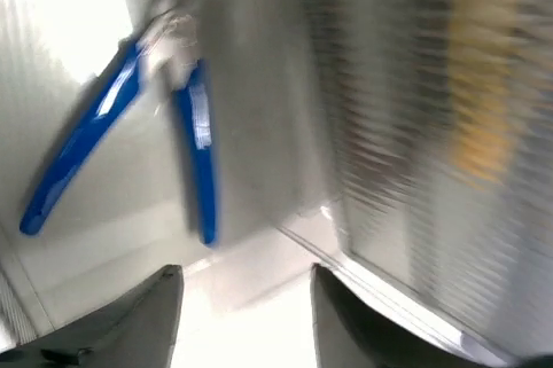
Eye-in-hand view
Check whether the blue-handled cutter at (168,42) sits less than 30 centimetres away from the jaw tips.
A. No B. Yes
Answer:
B. Yes
